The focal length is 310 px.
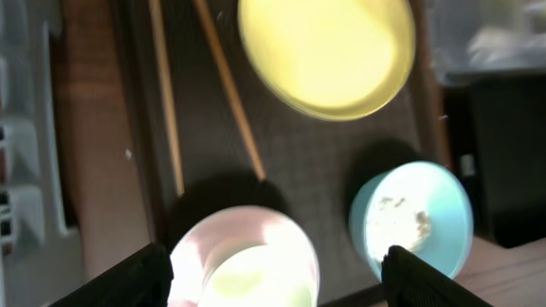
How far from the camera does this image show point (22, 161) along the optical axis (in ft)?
0.58

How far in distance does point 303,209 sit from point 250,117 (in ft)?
0.33

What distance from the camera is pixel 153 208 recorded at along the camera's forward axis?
0.26 m

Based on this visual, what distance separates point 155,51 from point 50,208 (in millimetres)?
145

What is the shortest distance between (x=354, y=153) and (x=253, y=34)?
15.2cm

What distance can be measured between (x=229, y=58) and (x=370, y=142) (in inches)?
6.48

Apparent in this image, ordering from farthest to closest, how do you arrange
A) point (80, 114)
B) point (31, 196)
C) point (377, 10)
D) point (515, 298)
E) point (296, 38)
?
1. point (515, 298)
2. point (377, 10)
3. point (296, 38)
4. point (80, 114)
5. point (31, 196)

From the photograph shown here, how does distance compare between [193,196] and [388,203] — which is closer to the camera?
[193,196]

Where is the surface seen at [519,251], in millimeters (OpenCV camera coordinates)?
(312, 124, 382)

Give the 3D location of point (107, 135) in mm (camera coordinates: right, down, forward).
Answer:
(-134, -14, 250)

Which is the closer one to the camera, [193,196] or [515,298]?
[193,196]

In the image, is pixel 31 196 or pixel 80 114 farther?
pixel 80 114

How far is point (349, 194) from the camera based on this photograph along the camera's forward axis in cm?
31.0

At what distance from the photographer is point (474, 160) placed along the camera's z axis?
12.77 inches

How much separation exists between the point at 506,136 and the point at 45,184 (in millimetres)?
477

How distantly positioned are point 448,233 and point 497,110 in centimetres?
18.5

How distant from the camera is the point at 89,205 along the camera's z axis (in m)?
0.24

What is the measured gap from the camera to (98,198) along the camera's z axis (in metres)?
0.25

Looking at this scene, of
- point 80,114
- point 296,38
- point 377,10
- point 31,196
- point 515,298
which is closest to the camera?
point 31,196

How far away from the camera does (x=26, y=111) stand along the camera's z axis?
7.30 inches

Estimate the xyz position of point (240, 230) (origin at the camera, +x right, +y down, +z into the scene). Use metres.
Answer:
(-0.025, 0.060, 0.240)

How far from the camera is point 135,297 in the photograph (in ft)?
0.25

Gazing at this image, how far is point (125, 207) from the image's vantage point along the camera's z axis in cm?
25.1
